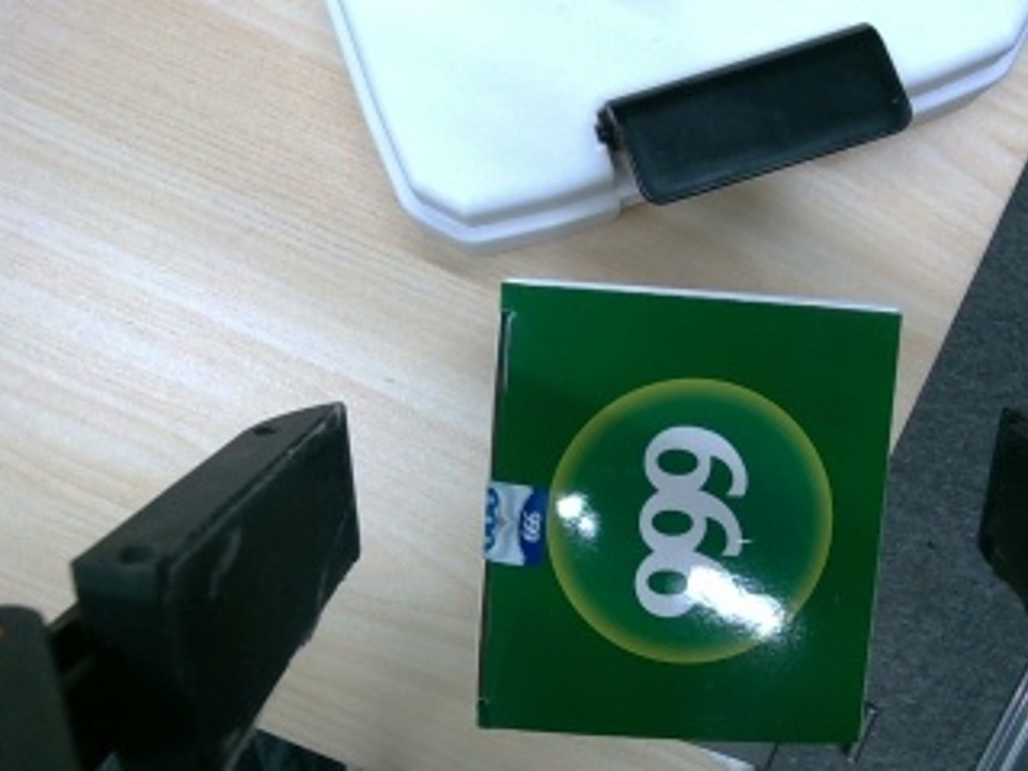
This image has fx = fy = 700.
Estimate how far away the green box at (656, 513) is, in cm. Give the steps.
Physical size ~ 7.3 cm
Edge pixels: (490, 502), (878, 529)
Size in the image = sqrt((878 - 490)**2 + (529 - 502)**2) = 389 px
Depth = focal length * physical size / size in the image = 700 * 7.3 / 389 = 13.1 cm
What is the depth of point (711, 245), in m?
0.20
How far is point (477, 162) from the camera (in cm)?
17.3
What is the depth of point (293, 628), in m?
0.08
